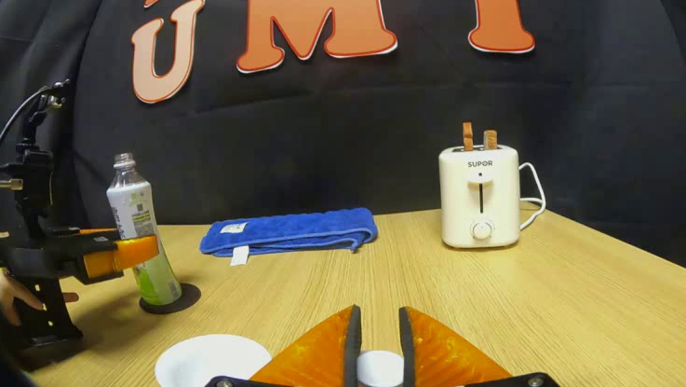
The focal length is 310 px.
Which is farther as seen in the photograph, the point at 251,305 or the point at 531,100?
the point at 531,100

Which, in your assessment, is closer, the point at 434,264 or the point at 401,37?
the point at 434,264

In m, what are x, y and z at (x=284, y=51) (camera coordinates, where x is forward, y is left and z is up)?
(0.630, 0.150, 0.380)

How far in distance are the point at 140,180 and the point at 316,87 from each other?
1.514 feet

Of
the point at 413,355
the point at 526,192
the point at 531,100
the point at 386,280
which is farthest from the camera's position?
the point at 526,192

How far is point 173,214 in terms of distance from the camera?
812mm

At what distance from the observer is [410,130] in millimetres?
629

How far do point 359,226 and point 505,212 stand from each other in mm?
278

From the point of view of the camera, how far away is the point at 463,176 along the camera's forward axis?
0.42m

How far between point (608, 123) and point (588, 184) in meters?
0.18

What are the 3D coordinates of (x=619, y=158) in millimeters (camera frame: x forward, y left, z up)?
(476, -657, 83)

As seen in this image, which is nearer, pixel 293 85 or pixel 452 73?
pixel 452 73

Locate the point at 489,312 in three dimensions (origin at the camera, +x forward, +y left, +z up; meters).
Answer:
(0.261, -0.148, -0.145)

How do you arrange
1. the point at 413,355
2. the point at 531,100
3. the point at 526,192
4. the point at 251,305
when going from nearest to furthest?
the point at 413,355
the point at 251,305
the point at 531,100
the point at 526,192

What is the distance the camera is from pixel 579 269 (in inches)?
11.22

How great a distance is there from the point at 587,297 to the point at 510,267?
132 millimetres

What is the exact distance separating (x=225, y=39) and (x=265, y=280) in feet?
2.22

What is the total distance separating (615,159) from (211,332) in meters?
0.86

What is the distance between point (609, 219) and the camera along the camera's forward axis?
1.723ft

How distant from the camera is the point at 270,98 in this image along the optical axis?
2.186 feet

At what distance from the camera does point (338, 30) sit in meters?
0.59

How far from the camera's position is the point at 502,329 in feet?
0.74

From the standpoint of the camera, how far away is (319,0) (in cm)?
57.7
